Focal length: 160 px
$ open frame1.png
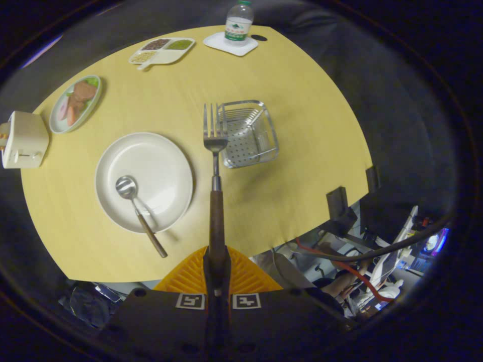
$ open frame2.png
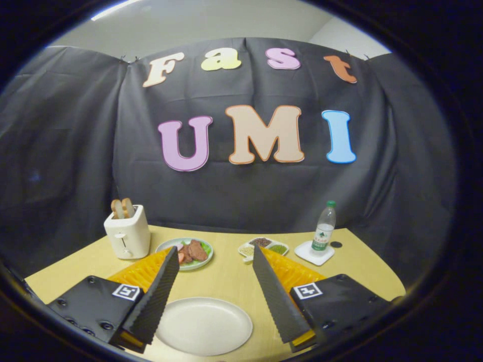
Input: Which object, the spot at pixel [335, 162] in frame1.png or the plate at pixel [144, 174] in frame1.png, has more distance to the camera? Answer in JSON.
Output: {"answer": "spot at pixel [335, 162] in frame1.png"}
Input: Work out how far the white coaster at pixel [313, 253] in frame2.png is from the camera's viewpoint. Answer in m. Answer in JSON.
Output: {"answer_m": 0.493}
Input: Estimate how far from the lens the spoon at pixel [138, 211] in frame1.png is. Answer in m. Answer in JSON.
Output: {"answer_m": 0.253}
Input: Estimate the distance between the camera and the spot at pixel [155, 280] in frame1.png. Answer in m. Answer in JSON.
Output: {"answer_m": 0.279}
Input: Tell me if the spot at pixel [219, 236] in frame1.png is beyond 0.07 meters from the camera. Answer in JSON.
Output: {"answer": true}
